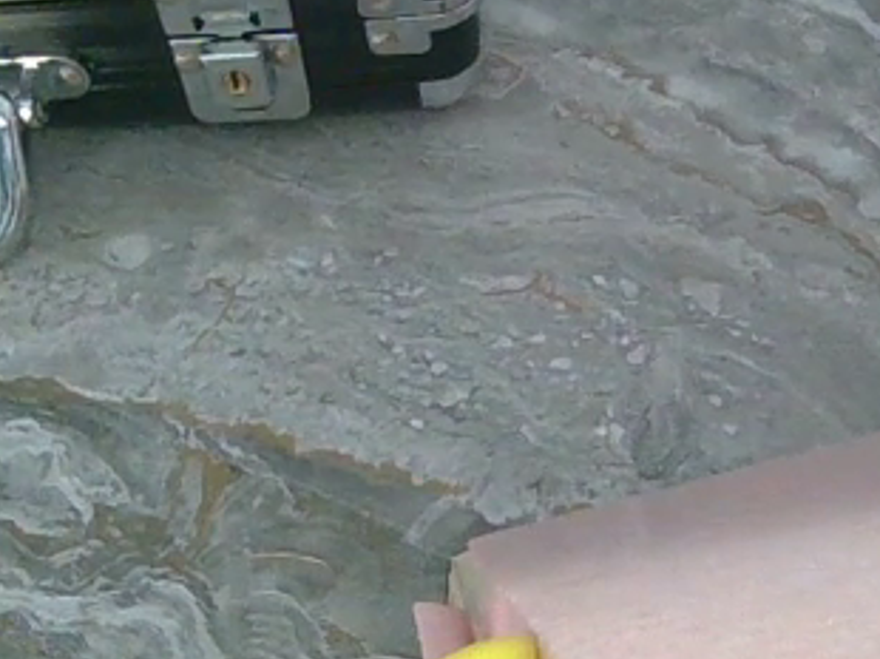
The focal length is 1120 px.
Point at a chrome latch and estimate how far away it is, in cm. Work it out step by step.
Position in the image: (225, 18)
Edge pixels: (175, 56), (297, 32)
Apparent size = sqrt((297 - 175)**2 + (56 - 32)**2) = 124 px
True size ~ 2.7 cm
Distance from the camera = focal length * true size / apparent size = 1120 * 2.7 / 124 = 24.4 cm
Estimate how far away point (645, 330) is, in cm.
23.1
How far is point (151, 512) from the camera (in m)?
0.208
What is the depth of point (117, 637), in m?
0.194
